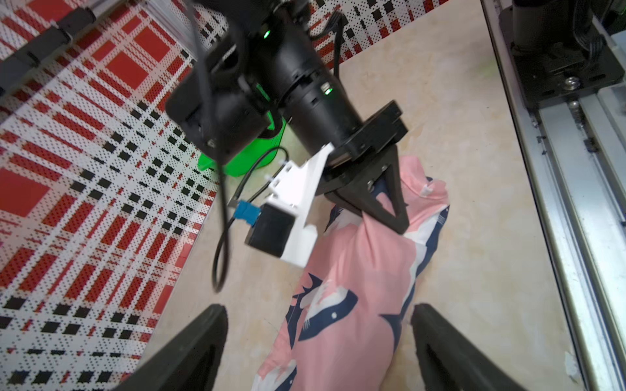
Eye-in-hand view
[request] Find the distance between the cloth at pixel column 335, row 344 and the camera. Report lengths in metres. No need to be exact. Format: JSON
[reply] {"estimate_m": 0.17}
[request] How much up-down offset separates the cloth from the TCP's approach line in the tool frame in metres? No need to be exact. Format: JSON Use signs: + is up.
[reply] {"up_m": -0.08}
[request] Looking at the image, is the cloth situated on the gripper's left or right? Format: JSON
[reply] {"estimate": "right"}
